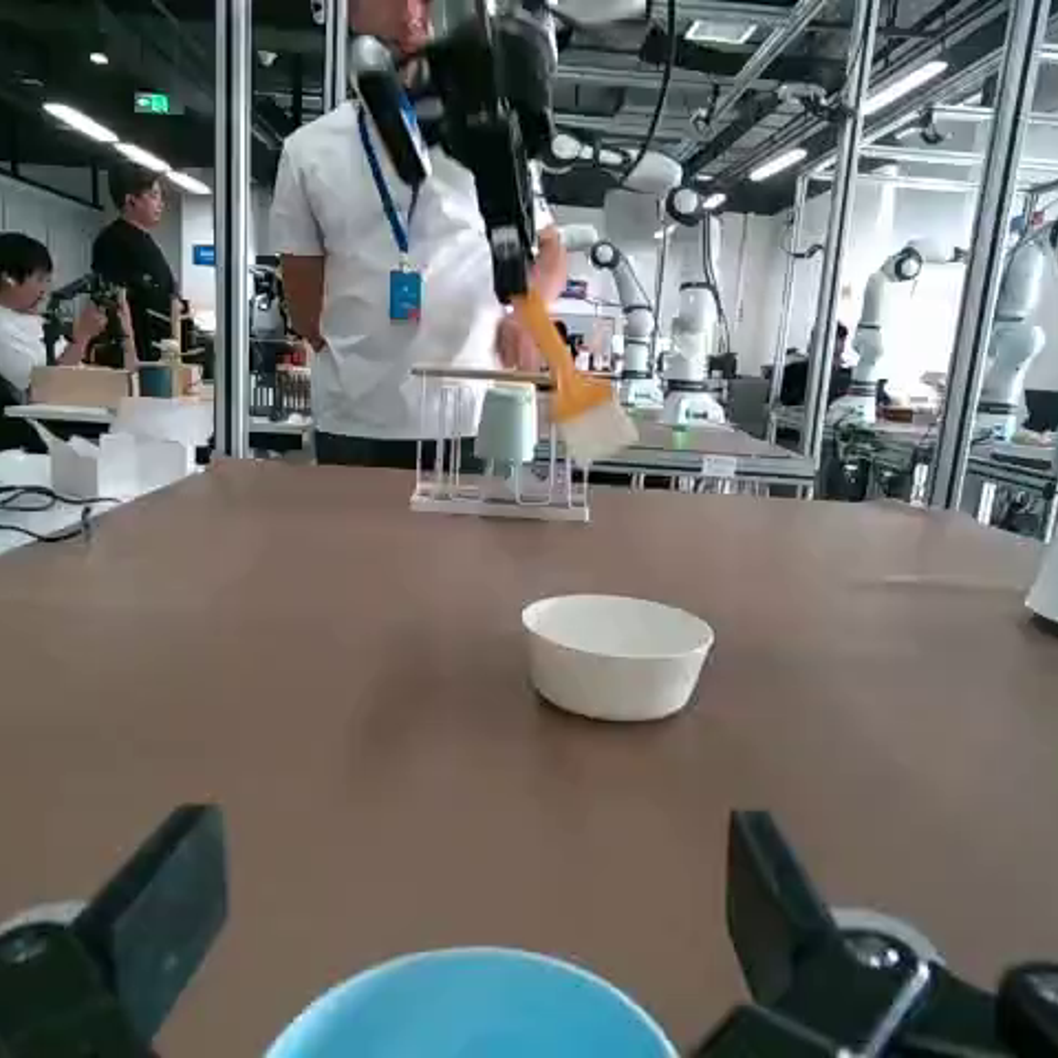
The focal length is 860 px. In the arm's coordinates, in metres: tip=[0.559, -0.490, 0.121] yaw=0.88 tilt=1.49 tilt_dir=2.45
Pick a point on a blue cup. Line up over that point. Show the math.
Blue cup: at (461, 1001)
Where the gripper would land: (470, 1044)
Error right in the image: about -0.003 m
Error up in the image: about 0.007 m
Image right, in the arm's axes = (cos(yaw), sin(yaw)) = (cos(0.88), sin(0.88)) = (0.637, 0.771)
Image up, in the arm's axes = (-sin(yaw), cos(yaw)) = (-0.771, 0.637)
Move = error right * image right + error up * image up = -0.003 * (0.637, 0.771) + 0.007 * (-0.771, 0.637) = (-0.007, 0.002) m
Target = tip + move = (0.559, -0.490) + (-0.007, 0.002) = (0.552, -0.488) m
Distance to move = sqrt((-0.007)^2 + 0.002^2) = 0.007 m
Lined up before moving (within 0.02 m)? 0.007 < 0.02, so yes
